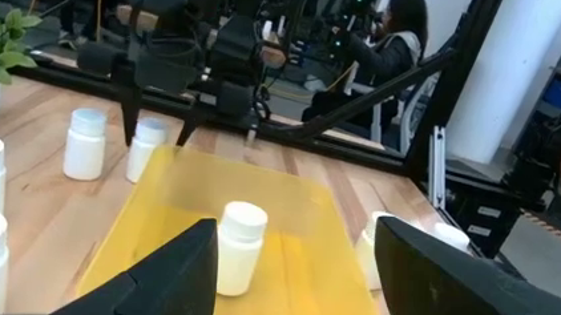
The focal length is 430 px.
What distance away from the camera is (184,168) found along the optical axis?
441 mm

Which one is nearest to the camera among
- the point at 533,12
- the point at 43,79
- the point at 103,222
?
the point at 103,222

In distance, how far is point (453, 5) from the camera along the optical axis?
3.746 m

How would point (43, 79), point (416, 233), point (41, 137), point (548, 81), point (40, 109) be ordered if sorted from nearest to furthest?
point (416, 233) < point (41, 137) < point (40, 109) < point (43, 79) < point (548, 81)

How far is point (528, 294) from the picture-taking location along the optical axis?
0.219ft

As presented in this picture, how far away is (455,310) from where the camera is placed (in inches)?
2.79

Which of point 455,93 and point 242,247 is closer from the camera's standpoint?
point 242,247

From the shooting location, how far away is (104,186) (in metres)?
0.456

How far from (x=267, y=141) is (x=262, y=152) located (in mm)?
61

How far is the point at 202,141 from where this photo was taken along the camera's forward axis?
668 millimetres

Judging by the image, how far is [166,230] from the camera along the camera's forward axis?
0.415 metres

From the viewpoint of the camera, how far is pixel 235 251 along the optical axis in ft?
1.099

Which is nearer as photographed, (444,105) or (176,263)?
(176,263)

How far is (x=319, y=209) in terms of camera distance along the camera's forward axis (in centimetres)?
45.4

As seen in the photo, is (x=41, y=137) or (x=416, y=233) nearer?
(x=416, y=233)

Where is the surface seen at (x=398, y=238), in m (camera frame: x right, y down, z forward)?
(0.025, 0.017, 0.092)

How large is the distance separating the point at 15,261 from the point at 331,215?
27.2cm

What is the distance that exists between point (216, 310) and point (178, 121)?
445mm

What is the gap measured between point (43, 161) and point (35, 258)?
0.564 feet

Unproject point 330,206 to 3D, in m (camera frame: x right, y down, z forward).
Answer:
(0.049, 0.049, 0.432)

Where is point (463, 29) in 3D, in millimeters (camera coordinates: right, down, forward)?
(292, -204, 701)

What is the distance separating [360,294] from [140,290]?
266 millimetres

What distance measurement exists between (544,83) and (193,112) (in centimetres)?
456.6
